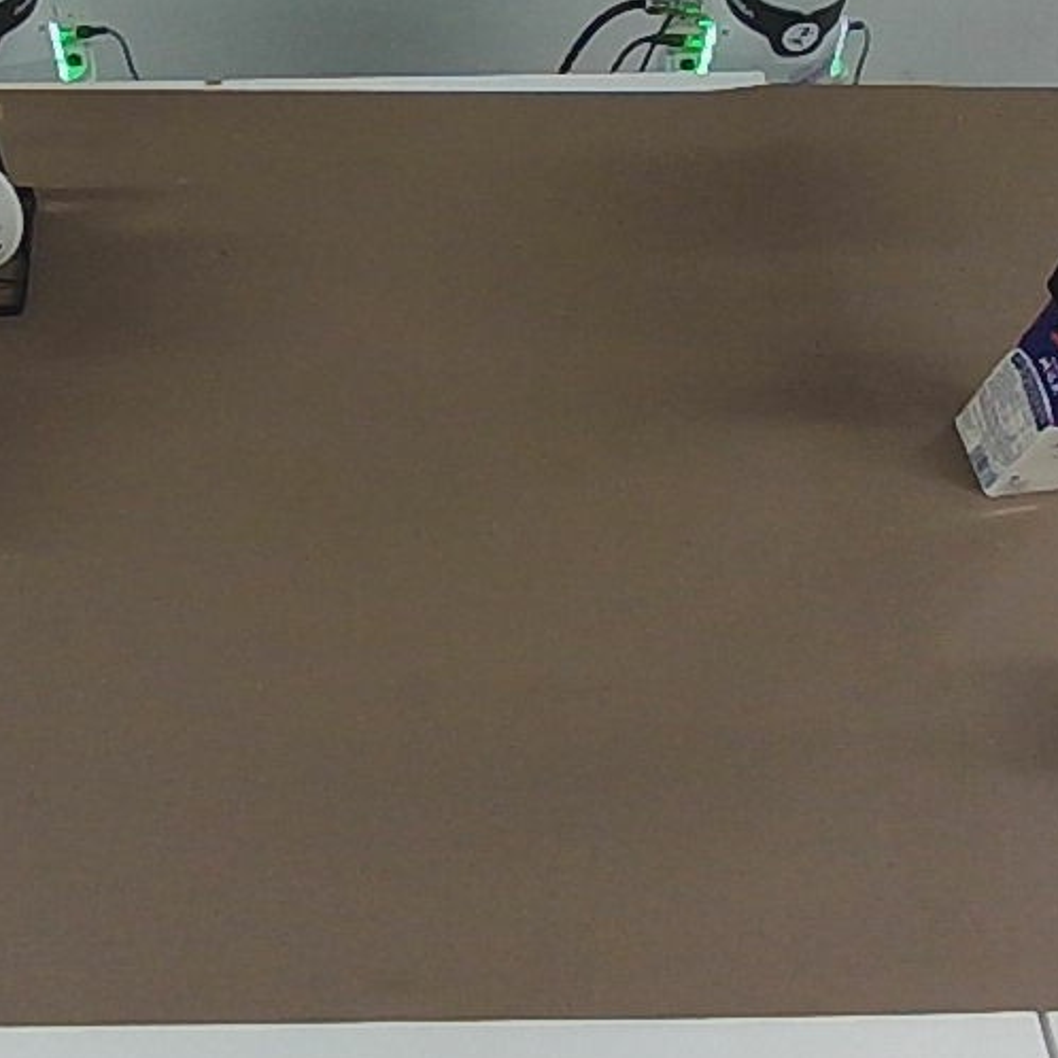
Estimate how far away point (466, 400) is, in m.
1.04
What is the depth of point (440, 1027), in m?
0.78
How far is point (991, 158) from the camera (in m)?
1.21
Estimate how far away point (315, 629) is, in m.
0.93
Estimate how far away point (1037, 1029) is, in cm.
78.6
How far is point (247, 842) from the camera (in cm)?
84.1
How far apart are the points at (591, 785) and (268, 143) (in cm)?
63.7
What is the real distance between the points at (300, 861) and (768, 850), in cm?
30.2
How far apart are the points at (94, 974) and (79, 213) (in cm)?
61.9
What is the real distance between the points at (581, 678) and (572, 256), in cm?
38.4
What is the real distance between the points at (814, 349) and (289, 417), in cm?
43.5
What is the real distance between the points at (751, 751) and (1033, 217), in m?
0.58
